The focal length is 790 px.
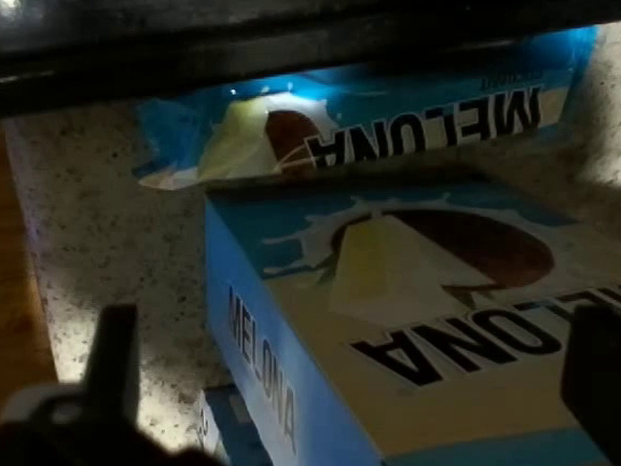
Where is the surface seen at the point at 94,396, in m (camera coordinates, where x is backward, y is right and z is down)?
(-0.118, -0.033, 0.025)

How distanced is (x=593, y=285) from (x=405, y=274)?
0.060m

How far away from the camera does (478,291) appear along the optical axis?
10.53 inches

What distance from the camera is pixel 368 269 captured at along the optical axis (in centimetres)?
28.4

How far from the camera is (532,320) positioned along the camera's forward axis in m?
0.248

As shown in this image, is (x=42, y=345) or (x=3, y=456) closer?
(x=3, y=456)

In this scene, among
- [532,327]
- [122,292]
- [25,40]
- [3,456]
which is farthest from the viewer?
[122,292]

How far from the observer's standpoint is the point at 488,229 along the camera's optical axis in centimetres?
32.1

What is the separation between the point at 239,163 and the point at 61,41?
9.0cm

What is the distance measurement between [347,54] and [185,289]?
0.469 ft

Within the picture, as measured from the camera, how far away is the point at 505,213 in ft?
1.118

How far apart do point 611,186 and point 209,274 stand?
8.63 inches

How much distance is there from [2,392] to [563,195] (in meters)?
1.158

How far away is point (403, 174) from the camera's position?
15.35 inches

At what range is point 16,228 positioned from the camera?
1.245m

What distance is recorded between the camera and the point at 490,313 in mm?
252

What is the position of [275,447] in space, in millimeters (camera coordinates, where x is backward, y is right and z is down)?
(-274, -12, 74)

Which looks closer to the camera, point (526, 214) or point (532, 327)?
point (532, 327)

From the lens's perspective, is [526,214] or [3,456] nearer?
[3,456]

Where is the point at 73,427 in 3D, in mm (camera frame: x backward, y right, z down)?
(-107, -33, 27)

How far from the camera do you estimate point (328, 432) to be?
219mm

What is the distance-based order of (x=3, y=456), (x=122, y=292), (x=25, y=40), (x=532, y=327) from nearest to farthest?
(x=3, y=456) → (x=532, y=327) → (x=25, y=40) → (x=122, y=292)

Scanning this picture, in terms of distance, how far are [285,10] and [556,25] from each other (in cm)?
11.0
